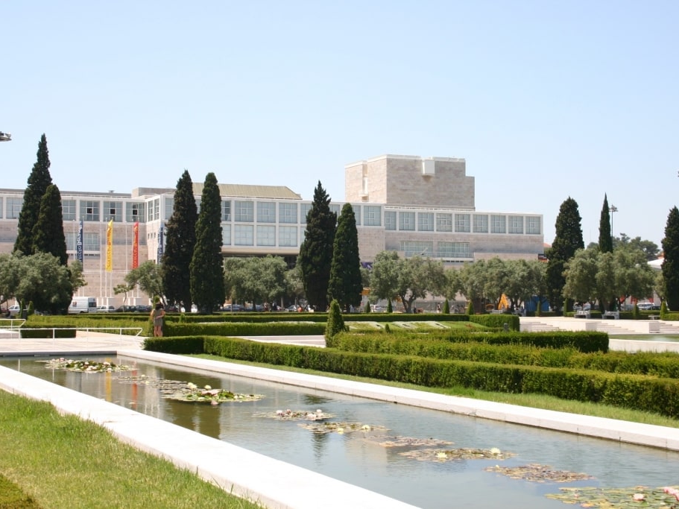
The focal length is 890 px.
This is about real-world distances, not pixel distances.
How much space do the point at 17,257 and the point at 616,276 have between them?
140ft

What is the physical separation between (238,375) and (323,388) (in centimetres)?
385

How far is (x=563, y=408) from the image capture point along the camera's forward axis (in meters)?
14.0

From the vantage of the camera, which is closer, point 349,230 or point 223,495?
point 223,495

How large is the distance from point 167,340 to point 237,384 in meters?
9.63

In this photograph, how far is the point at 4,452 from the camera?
9.61 m

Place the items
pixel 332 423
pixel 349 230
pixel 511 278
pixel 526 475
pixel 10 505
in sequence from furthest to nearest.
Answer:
pixel 511 278
pixel 349 230
pixel 332 423
pixel 526 475
pixel 10 505

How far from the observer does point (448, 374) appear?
17658mm

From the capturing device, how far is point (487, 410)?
13440 millimetres

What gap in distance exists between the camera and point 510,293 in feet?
262

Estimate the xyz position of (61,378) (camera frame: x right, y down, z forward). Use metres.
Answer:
(-6.30, 2.80, 20.11)

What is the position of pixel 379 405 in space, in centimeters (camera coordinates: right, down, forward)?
(68, 256, 1508)

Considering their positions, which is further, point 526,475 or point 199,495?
point 526,475

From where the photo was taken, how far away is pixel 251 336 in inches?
1427

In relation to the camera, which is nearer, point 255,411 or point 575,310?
point 255,411

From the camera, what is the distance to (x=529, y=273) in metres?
79.9

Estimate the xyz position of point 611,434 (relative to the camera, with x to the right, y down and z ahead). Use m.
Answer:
(3.50, 2.32, 11.50)

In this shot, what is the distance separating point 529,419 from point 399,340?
9.05 meters

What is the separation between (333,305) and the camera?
24.3 metres

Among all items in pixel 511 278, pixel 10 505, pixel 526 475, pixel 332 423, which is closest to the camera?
pixel 10 505

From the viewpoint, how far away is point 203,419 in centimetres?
1346

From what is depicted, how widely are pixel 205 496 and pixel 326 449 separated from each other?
11.4 ft

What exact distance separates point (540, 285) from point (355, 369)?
204ft
